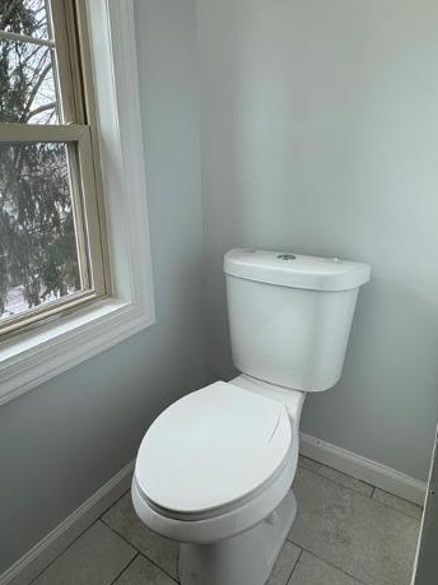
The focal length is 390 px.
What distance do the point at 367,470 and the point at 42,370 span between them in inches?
45.8

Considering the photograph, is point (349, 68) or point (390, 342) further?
point (390, 342)

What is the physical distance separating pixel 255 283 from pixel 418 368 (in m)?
0.56

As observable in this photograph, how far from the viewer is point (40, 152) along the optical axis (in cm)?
101

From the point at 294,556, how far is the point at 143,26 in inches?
63.7

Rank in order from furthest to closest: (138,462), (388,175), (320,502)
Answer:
(320,502) > (388,175) > (138,462)

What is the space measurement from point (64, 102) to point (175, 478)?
3.43 feet

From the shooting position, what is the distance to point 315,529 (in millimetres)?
1325

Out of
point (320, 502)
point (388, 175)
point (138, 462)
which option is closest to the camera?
point (138, 462)

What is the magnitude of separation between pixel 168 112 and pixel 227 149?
0.79 feet

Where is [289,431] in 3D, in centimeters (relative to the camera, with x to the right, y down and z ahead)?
(17, 35, 107)

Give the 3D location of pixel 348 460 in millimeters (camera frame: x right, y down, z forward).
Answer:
(443, 589, 1514)

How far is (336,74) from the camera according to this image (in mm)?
1129

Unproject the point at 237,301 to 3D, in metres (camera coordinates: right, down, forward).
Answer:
(0.05, 0.02, 1.28)

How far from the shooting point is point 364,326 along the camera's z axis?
52.4 inches

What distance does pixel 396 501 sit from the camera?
1448 millimetres

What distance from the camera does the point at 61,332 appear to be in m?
1.05

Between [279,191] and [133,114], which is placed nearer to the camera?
[133,114]

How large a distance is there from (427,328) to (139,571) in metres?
1.09

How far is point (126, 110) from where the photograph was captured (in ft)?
3.52

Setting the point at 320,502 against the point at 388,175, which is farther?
the point at 320,502

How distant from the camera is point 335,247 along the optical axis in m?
1.29

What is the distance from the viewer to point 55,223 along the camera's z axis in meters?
1.10
